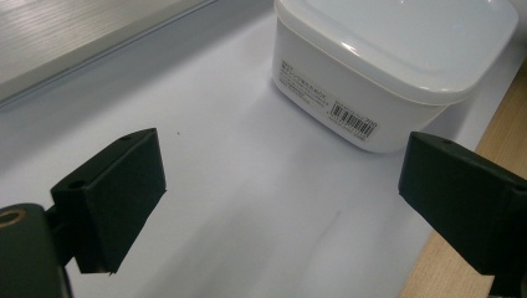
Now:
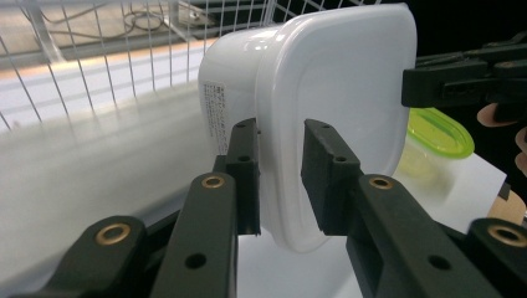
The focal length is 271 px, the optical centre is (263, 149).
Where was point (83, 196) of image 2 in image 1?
[73, 15]
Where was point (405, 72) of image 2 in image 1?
moved
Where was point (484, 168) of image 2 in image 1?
out of view
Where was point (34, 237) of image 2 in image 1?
[27, 50]
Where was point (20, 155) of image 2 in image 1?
out of view
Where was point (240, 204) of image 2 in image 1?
on the gripper
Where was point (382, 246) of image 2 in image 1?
on the gripper
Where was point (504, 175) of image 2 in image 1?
out of view
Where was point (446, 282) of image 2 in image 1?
on the gripper
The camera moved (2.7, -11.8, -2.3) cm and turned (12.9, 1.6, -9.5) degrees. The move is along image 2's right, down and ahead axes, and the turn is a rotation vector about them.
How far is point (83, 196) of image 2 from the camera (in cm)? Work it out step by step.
Same point in image 1: (73, 15)
Lens distortion: small
With the camera's turn undone = (73, 15) rotated by (-12.9, -1.6, 9.5) degrees = (98, 56)
Shift in y = 56 - 196 = -140 px
Pixels from centre = 56 - 149 = -93 px
Depth = (focal length × move down - pixels from centre × move ahead) / shift = (271 × (-11.8) - (-93) × (-2.3)) / (-140) = (-3197.8 - 213.9) / (-140) = -3411.7 / (-140) = 24.4 cm
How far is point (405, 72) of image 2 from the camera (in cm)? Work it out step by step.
Same point in image 1: it moved, so can't triangulate
Depth ≈ 16.8 cm
